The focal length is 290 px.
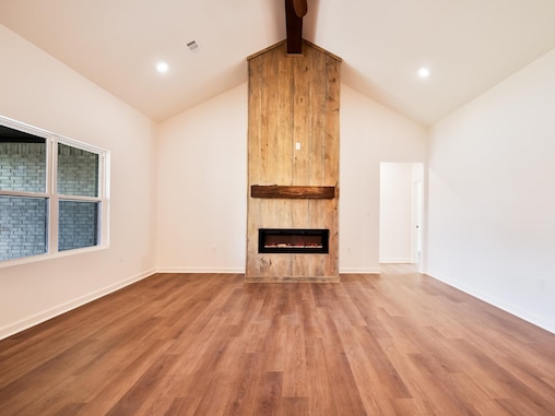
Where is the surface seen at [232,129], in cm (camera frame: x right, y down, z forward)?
(-88, -156, 589)

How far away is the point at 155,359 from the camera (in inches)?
92.2

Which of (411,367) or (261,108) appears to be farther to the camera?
(261,108)

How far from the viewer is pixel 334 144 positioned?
16.4 feet

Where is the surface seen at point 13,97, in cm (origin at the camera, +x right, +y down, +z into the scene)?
(-248, -104, 291)

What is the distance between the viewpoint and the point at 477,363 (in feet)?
7.25

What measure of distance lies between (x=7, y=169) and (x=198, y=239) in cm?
325

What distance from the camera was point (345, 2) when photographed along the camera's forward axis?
3.69 m

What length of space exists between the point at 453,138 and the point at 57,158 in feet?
18.7

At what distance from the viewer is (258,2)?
3.89m

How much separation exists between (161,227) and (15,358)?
3.61 m

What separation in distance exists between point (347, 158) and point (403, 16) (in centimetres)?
275

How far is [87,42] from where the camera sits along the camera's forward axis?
335 centimetres

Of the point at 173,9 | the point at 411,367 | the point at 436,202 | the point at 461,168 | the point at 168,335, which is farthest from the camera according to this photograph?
the point at 436,202

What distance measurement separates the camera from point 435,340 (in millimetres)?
2635

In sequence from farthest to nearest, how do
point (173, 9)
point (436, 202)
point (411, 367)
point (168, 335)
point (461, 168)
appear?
point (436, 202) > point (461, 168) > point (173, 9) > point (168, 335) > point (411, 367)

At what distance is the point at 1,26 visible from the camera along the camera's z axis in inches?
109

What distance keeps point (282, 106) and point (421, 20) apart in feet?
7.78

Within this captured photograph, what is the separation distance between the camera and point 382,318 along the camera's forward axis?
3.22m

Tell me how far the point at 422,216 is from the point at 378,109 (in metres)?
2.37

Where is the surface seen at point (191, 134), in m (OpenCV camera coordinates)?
(-1.69, -1.45, 5.94)

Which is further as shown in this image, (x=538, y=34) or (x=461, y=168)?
(x=461, y=168)

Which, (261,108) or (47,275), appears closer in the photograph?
(47,275)
